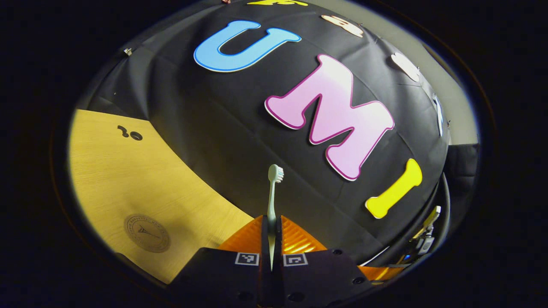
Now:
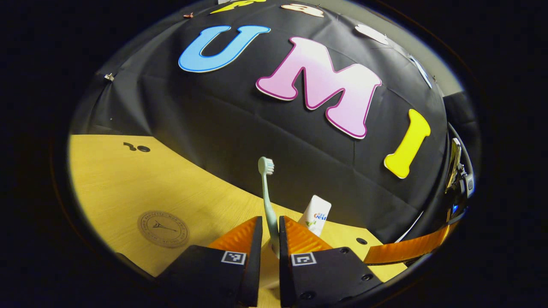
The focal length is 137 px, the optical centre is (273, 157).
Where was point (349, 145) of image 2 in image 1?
[338, 184]
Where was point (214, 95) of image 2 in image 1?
[219, 101]
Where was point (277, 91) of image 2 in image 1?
[284, 116]
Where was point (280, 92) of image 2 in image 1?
[287, 117]
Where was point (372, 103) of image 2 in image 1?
[376, 147]
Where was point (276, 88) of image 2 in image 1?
[284, 112]
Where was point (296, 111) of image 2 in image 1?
[297, 142]
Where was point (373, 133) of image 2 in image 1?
[365, 176]
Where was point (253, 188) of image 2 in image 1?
[234, 200]
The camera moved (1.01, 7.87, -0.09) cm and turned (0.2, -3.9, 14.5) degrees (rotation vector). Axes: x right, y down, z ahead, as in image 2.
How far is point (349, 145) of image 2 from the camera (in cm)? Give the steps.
Match in image 1: (338, 184)
Lens distortion: too large to triangulate
Estimated depth ≈ 36.6 cm
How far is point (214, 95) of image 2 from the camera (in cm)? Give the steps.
Match in image 1: (219, 101)
Lens distortion: too large to triangulate
Estimated depth ≈ 36.3 cm
